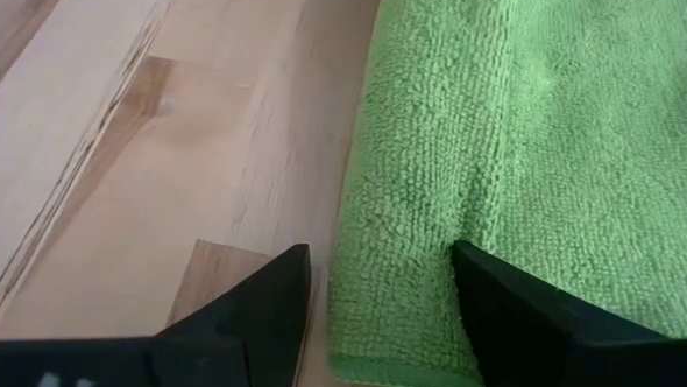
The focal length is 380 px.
**Depth reading at the surface at column 486, row 371? A rough figure will do.**
about 85 millimeters

**Depth reading at the surface at column 169, row 129? A rough figure will do.**
about 128 millimeters

**Depth reading at the surface at column 502, row 16? A rough figure will do.**
about 120 millimeters

**Depth reading at the surface at column 444, row 44? A rough figure will do.**
about 116 millimeters

